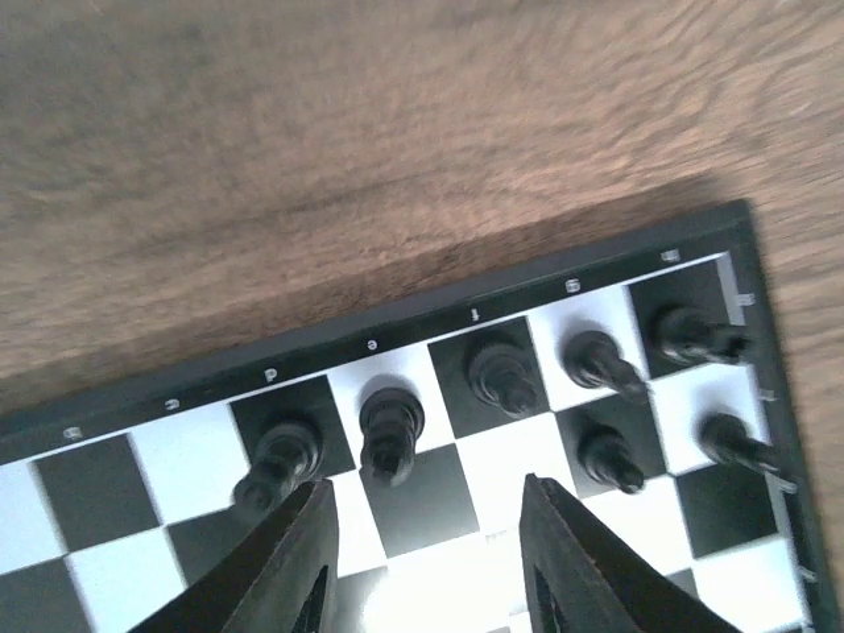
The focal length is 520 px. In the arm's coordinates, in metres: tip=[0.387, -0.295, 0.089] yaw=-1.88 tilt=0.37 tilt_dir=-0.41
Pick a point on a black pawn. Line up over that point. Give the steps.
Black pawn: at (594, 363)
Spot straight below the gripper: (424, 440)
Error right in the image ≈ 0.047 m
Error up in the image ≈ 0.019 m
Image right, in the arm's axes = (cos(yaw), sin(yaw)) = (cos(-1.88), sin(-1.88)) = (-0.304, -0.953)
Image up, in the arm's axes = (-sin(yaw), cos(yaw)) = (0.953, -0.304)
Move = error right * image right + error up * image up = 0.047 * (-0.304, -0.953) + 0.019 * (0.953, -0.304) = (0.004, -0.051) m
Target = tip + move = (0.387, -0.295) + (0.004, -0.051) = (0.391, -0.346) m
Distance to move = sqrt(0.004^2 + (-0.051)^2) = 0.051 m
Lined up already (within 0.02 m)? 0.051 >= 0.02, so no
